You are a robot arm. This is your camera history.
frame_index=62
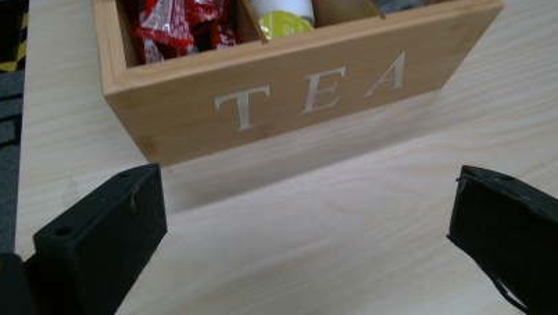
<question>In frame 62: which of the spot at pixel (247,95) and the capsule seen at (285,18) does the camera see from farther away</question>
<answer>capsule seen at (285,18)</answer>
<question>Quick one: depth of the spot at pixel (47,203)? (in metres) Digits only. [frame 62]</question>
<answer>0.185</answer>
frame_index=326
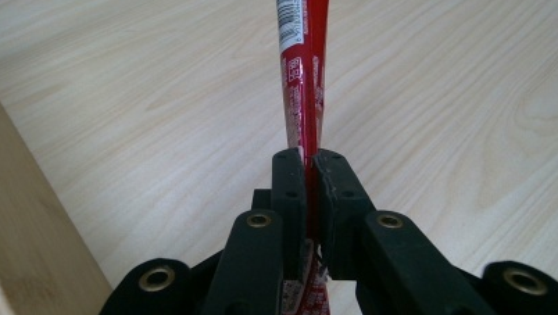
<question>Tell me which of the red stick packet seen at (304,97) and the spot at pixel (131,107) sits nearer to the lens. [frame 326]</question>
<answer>red stick packet seen at (304,97)</answer>
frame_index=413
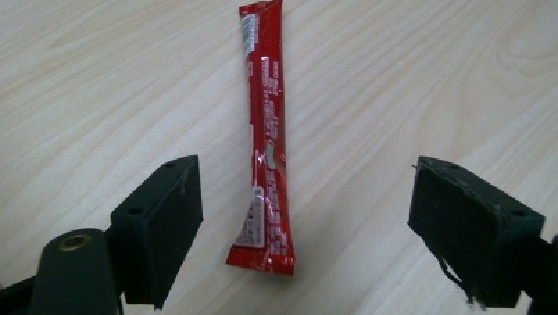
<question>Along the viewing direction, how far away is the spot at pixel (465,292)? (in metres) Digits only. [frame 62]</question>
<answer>0.169</answer>
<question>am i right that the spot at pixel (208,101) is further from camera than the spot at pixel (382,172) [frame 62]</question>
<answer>No.</answer>
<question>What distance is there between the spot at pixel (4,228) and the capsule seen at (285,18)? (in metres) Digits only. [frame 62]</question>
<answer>0.956</answer>
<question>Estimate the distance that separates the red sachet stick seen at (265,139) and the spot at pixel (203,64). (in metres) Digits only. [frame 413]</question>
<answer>0.063</answer>
